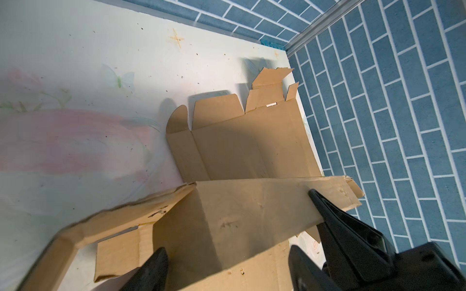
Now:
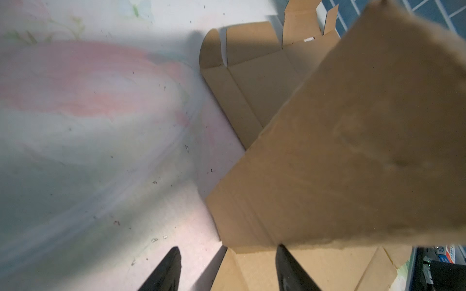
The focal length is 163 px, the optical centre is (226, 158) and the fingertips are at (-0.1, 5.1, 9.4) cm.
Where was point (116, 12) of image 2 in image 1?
[102, 83]
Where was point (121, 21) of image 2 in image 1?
[104, 91]
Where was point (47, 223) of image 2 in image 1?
[6, 265]
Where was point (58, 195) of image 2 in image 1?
[21, 241]
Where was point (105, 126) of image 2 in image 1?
[73, 182]
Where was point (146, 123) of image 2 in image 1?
[109, 179]
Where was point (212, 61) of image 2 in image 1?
[177, 128]
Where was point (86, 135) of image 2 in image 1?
[55, 190]
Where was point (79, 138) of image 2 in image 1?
[48, 193]
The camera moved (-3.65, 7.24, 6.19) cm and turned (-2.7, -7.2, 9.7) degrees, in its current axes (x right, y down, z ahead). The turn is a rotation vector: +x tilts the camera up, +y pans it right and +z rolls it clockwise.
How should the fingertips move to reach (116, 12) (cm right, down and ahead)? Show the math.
In image 1: (102, 83)
Lens distortion: small
Without the rotation = (102, 83) rotated by (2.7, 7.2, -9.7) degrees = (119, 99)
Shift in y = 99 − 12 = 87 px
Pixels from centre = 99 − 158 = -59 px
Depth = (focal length × move down − pixels from centre × move ahead) / shift = (163 × 7.24 − (-59) × 6.19) / 87 = (1180.12 − (-365.21)) / 87 = 1545.33 / 87 = 17.8 cm
Right of the camera ≈ -11.9 cm
Down from the camera ≈ -15.0 cm
Offset = (right, down, depth) − fingertips = (-11.9, -15.0, 17.8) − (-0.1, 5.1, 9.4) = (-11.8, -20.1, 8.4) cm
Is that point where the fingertips would close? no
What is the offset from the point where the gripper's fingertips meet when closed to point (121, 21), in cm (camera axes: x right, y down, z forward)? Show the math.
In image 1: (104, 91)
Lens distortion: small
Without the rotation = (104, 91) rotated by (2.7, 7.2, -9.7) degrees = (122, 107)
Shift in y = 107 − 21 = 86 px
Pixels from centre = 107 − 158 = -51 px
Depth = (focal length × move down − pixels from centre × move ahead) / shift = (163 × 7.24 − (-51) × 6.19) / 86 = (1180.12 − (-315.69)) / 86 = 1495.81 / 86 = 17.4 cm
Right of the camera ≈ -11.2 cm
Down from the camera ≈ -13.7 cm
Offset = (right, down, depth) − fingertips = (-11.2, -13.7, 17.4) − (-0.1, 5.1, 9.4) = (-11.1, -18.8, 8.0) cm
Is that point where the fingertips would close? no
